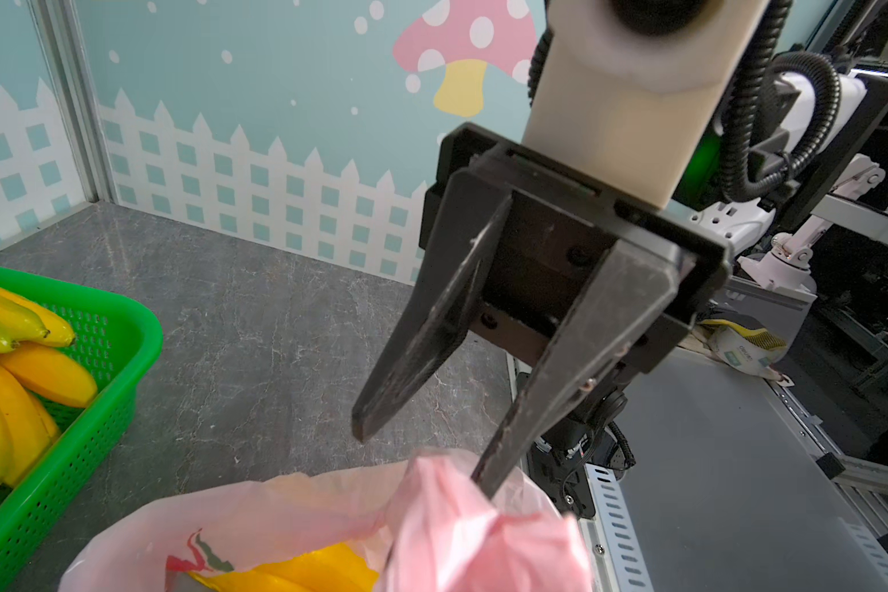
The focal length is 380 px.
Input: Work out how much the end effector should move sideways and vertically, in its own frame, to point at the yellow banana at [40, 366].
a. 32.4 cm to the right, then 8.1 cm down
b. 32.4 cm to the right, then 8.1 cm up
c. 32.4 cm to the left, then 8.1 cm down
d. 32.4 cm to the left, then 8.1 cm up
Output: c
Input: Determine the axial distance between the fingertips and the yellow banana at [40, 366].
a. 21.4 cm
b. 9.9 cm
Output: a
